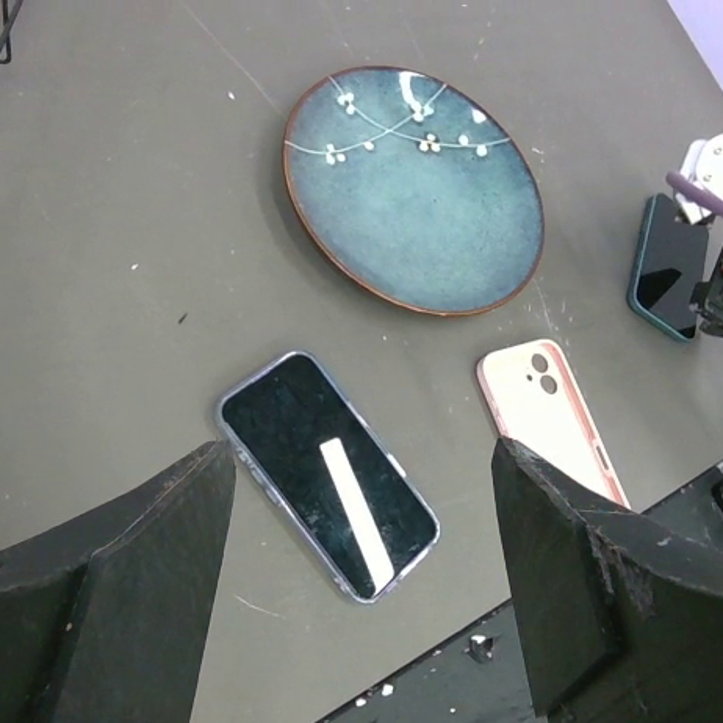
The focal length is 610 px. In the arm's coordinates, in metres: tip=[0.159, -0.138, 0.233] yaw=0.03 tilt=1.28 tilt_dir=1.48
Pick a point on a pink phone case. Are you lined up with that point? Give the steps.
Pink phone case: at (534, 399)
Where the gripper would land if lowered vertically: (220, 549)
Gap right in the image ~ 0.220 m
Gap up in the image ~ 0.116 m
Image right, in the arm's axes = (cos(yaw), sin(yaw)) = (cos(0.03), sin(0.03)) = (1.000, 0.030)
Image up, in the arm's axes = (-sin(yaw), cos(yaw)) = (-0.030, 1.000)
Move = gap right * image right + gap up * image up = 0.220 * (1.000, 0.030) + 0.116 * (-0.030, 1.000) = (0.217, 0.123) m
Goal = tip + move = (0.159, -0.138) + (0.217, 0.123) = (0.376, -0.015) m
Length of the move = sqrt(0.217**2 + 0.123**2) = 0.249 m
Lined up (within 0.02 m)? 0.249 >= 0.02, so no
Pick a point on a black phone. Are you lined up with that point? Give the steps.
Black phone: at (305, 445)
Where the gripper would land if lowered vertically: (220, 549)
Gap right in the image ~ 0.044 m
Gap up in the image ~ 0.062 m
Image right, in the arm's axes = (cos(yaw), sin(yaw)) = (cos(0.03), sin(0.03)) = (1.000, 0.030)
Image up, in the arm's axes = (-sin(yaw), cos(yaw)) = (-0.030, 1.000)
Move = gap right * image right + gap up * image up = 0.044 * (1.000, 0.030) + 0.062 * (-0.030, 1.000) = (0.042, 0.063) m
Goal = tip + move = (0.159, -0.138) + (0.042, 0.063) = (0.201, -0.075) m
Length of the move = sqrt(0.042**2 + 0.063**2) = 0.076 m
Lined up (within 0.02 m)? 0.076 >= 0.02, so no
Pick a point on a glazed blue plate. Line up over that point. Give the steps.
Glazed blue plate: at (413, 188)
Where the gripper would land if lowered vertically: (220, 549)
Gap right in the image ~ 0.119 m
Gap up in the image ~ 0.269 m
Image right, in the arm's axes = (cos(yaw), sin(yaw)) = (cos(0.03), sin(0.03)) = (1.000, 0.030)
Image up, in the arm's axes = (-sin(yaw), cos(yaw)) = (-0.030, 1.000)
Move = gap right * image right + gap up * image up = 0.119 * (1.000, 0.030) + 0.269 * (-0.030, 1.000) = (0.111, 0.273) m
Goal = tip + move = (0.159, -0.138) + (0.111, 0.273) = (0.270, 0.135) m
Length of the move = sqrt(0.111**2 + 0.273**2) = 0.295 m
Lined up before the move (within 0.02 m)? 0.295 >= 0.02, so no
